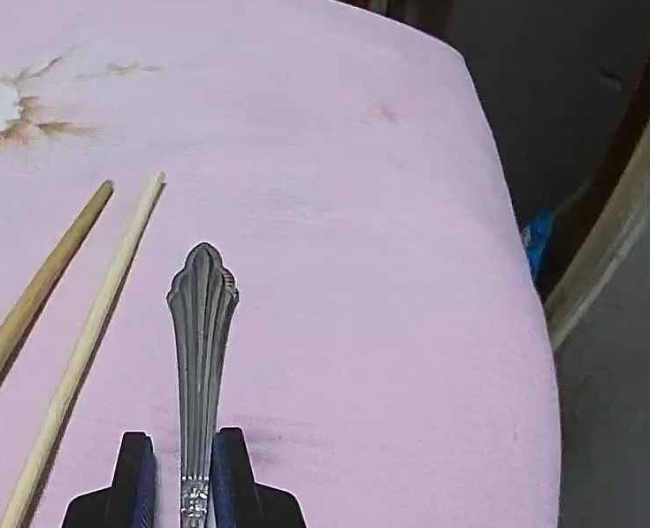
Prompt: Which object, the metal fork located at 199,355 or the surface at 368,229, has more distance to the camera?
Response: surface at 368,229

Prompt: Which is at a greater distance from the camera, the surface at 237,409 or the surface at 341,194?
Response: surface at 341,194

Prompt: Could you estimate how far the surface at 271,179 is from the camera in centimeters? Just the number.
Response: 20.6

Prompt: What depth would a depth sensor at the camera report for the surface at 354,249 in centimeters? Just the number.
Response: 18.7

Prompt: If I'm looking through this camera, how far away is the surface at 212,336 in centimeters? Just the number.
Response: 14.5

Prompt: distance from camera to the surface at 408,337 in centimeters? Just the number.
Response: 16.3

